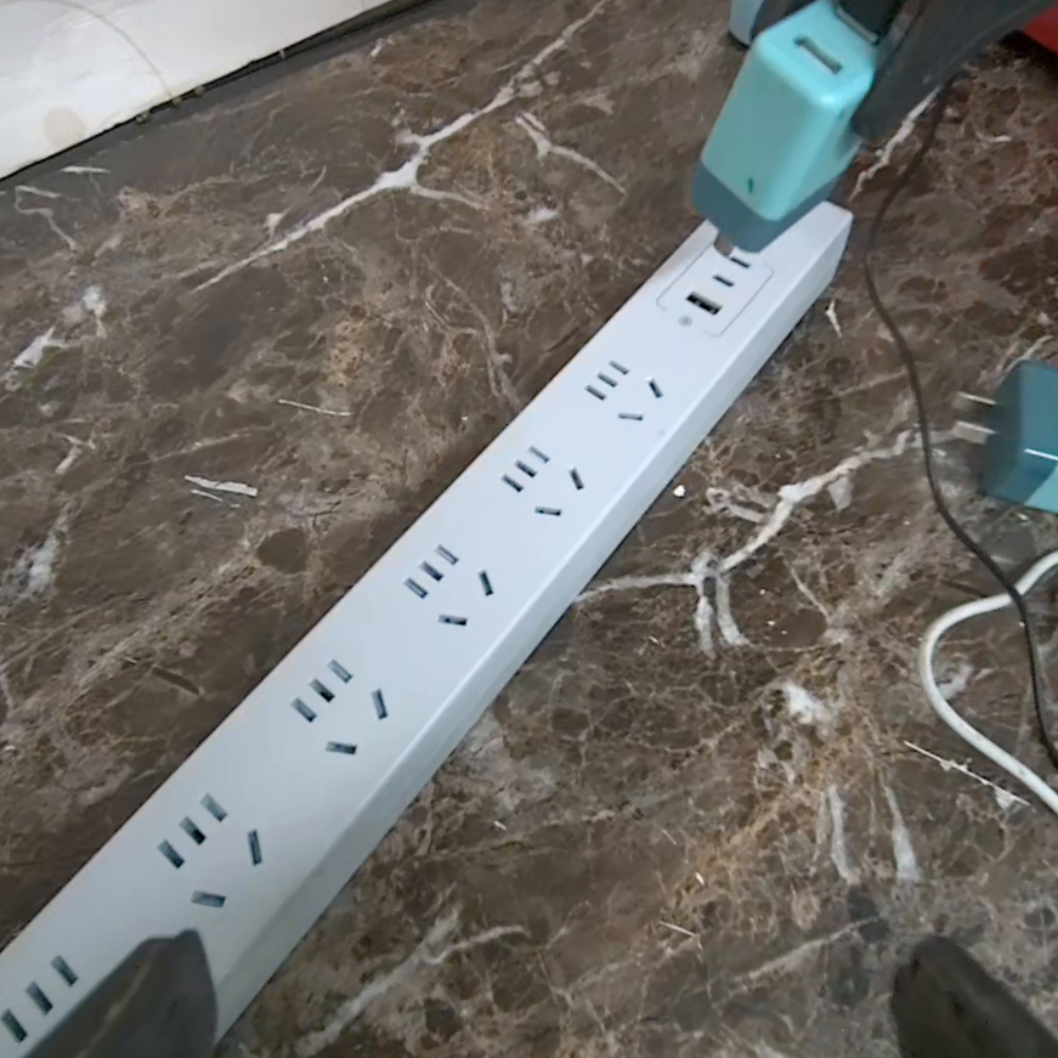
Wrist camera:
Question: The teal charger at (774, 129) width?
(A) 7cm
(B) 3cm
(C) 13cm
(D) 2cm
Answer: (B)

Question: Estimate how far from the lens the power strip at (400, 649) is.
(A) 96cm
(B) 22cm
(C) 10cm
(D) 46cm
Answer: (B)

